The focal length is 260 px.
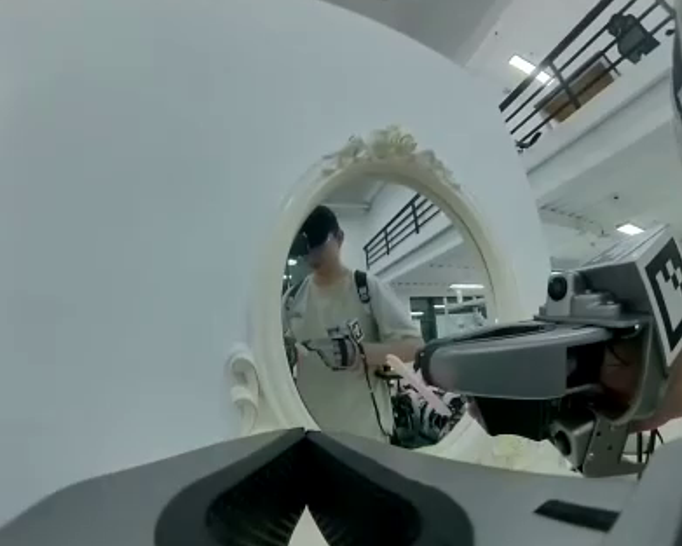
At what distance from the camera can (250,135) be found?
0.49 m

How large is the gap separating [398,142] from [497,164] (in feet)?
1.25

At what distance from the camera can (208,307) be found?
39.6cm

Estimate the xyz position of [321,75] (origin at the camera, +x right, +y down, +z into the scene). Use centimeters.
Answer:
(-3.5, -49.7, 58.6)

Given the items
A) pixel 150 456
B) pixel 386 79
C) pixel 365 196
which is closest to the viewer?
pixel 150 456

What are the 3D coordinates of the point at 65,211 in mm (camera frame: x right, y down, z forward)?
(-545, -139, 360)

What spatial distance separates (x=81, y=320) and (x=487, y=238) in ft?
2.71

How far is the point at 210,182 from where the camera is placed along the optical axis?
44.6 cm

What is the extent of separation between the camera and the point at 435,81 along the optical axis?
72.0cm

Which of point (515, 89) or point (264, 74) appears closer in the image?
point (264, 74)

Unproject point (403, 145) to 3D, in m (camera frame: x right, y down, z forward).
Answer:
(0.132, -0.261, 0.519)

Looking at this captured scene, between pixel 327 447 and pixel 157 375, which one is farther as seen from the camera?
pixel 157 375

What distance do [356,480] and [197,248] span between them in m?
0.44

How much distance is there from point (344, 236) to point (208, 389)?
0.38m

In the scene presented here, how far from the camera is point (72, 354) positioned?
0.31m

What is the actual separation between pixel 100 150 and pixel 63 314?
1.168ft

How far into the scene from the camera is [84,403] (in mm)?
297

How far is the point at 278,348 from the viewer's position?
0.38 meters

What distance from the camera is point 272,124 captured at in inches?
20.04

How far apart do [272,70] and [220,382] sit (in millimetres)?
706

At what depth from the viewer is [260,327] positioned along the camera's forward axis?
0.39 meters

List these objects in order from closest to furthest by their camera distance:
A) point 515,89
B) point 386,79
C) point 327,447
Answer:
point 327,447 < point 386,79 < point 515,89

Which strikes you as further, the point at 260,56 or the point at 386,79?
the point at 386,79
